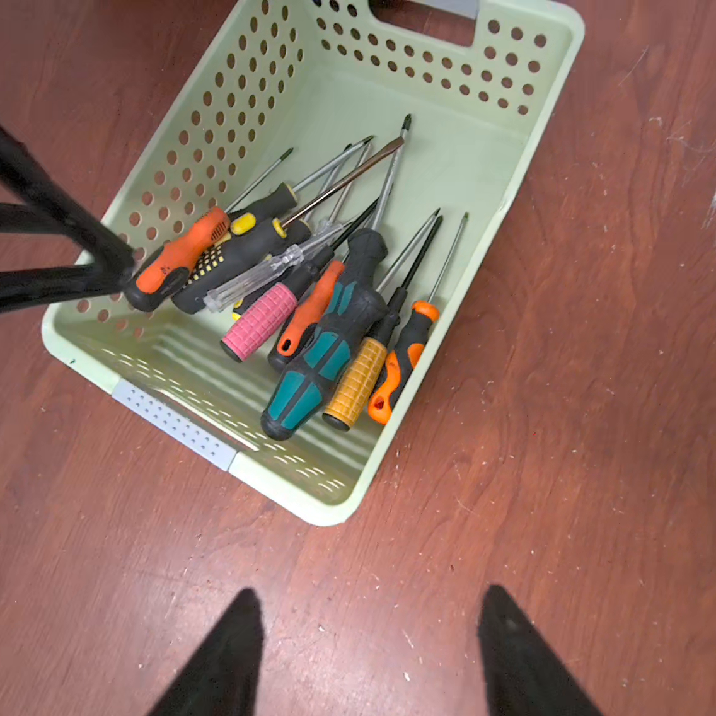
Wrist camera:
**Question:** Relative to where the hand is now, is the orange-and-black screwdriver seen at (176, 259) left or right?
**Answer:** Hmm, left.

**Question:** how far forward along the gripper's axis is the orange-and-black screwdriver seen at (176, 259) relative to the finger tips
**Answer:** The orange-and-black screwdriver seen at (176, 259) is 0.222 meters ahead.

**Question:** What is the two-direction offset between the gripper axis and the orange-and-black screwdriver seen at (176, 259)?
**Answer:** The alignment correction needed for the orange-and-black screwdriver seen at (176, 259) in gripper coordinates is 0.138 meters to the left and 0.025 meters up.

